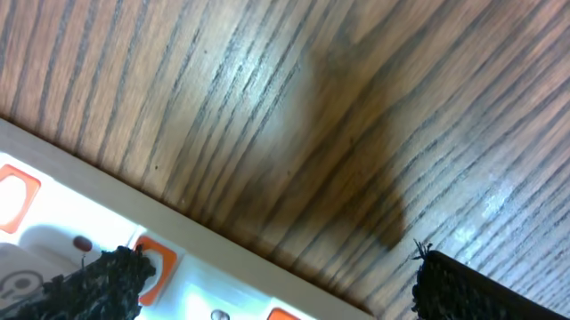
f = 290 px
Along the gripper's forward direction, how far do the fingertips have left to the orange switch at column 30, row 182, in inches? That'd be 0.6 in.
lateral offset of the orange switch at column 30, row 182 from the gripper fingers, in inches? 3.5 in to the left or so.
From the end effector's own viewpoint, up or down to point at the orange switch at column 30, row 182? Shift up.
